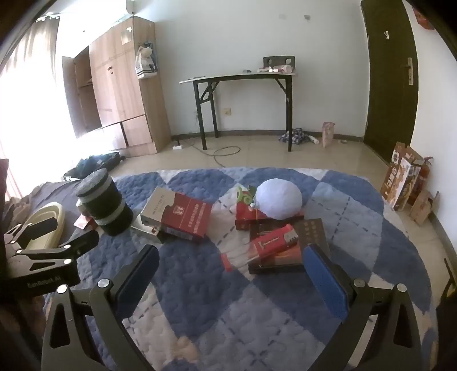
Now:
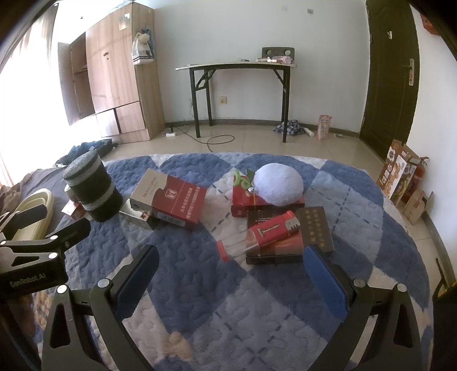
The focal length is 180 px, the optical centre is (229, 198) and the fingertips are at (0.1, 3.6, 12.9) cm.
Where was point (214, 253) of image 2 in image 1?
[219, 264]
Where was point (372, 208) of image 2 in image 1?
[372, 216]
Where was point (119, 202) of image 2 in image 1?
[130, 217]
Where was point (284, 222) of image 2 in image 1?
[283, 235]
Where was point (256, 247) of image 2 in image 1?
[257, 259]
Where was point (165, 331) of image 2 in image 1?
[174, 336]
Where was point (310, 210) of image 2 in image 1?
[308, 222]
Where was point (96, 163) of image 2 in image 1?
[108, 181]
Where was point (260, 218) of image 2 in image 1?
[261, 232]
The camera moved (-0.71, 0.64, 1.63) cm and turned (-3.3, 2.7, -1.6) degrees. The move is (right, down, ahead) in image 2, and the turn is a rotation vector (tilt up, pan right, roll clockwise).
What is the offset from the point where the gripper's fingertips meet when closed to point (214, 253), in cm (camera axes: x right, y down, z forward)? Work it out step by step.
Same point in image 1: (219, 264)
Lens distortion: small
Without the rotation = (219, 264) rotated by (3.3, -2.7, 1.6) degrees = (209, 252)
Parallax in x = 209 - 214 = -5 px, too small to triangulate
Depth by eye ≈ 19.9 cm
Right of the camera ≈ -1.8 cm
Down from the camera ≈ 6.3 cm
From the fingertips = (right, down, depth) - fingertips = (-1.8, 6.3, 19.9) - (0.1, 3.6, 12.9) = (-1.9, 2.7, 7.0) cm
If I closed now, would that point be between the fingertips? no
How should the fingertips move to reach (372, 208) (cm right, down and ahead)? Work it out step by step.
Same point in image 1: (372, 216)
Lens distortion: too large to triangulate
Depth by eye ≈ 21.0 cm
Right of the camera ≈ 21.9 cm
Down from the camera ≈ 1.5 cm
From the fingertips = (right, down, depth) - fingertips = (21.9, 1.5, 21.0) - (0.1, 3.6, 12.9) = (21.8, -2.1, 8.1) cm
If I closed now, would that point be between the fingertips? no
